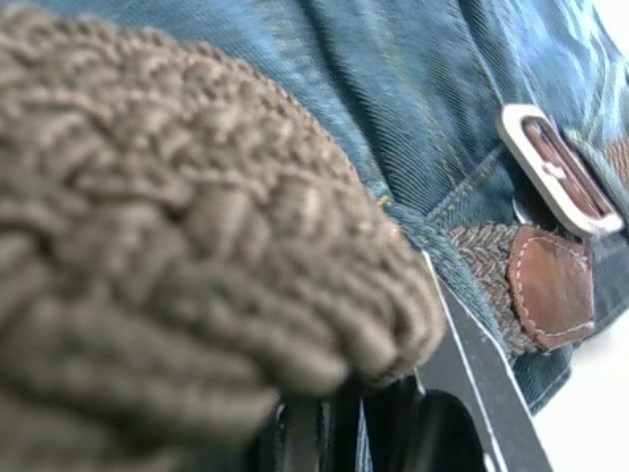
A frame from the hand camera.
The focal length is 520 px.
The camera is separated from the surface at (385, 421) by 67 mm.
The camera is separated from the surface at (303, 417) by 63 mm.
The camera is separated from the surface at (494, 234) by 143 mm.
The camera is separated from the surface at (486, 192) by 152 mm.
